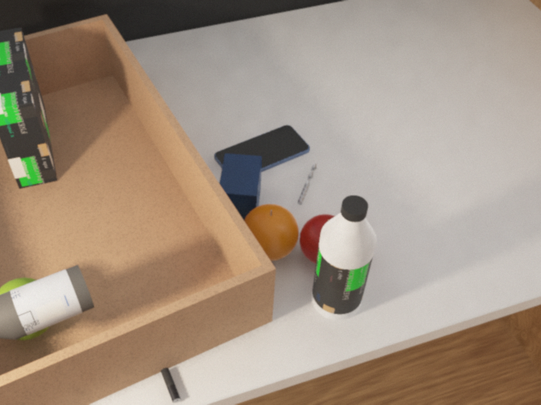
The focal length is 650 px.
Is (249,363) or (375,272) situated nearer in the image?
(249,363)

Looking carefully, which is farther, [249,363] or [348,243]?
[249,363]

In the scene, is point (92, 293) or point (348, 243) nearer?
point (348, 243)

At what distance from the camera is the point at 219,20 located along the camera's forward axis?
4.274ft

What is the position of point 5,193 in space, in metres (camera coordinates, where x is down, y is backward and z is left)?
(-0.014, -0.987, 0.408)

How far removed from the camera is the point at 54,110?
43.93 inches

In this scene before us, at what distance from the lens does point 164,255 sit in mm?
920

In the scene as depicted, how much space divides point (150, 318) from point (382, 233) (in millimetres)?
396

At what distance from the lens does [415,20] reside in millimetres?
1335

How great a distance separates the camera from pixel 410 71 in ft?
4.014

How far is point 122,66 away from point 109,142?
0.132m

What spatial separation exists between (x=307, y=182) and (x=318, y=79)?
268mm

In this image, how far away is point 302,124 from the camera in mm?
1117

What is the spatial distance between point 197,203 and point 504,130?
550 millimetres

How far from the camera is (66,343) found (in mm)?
823

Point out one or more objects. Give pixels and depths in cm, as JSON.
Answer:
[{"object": "battery", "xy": [170, 385], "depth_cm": 78.4}, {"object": "bottle", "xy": [33, 307], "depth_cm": 72.6}]

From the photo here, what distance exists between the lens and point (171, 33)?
1.281 meters

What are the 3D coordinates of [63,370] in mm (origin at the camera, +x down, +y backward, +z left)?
(182, -696, 224)
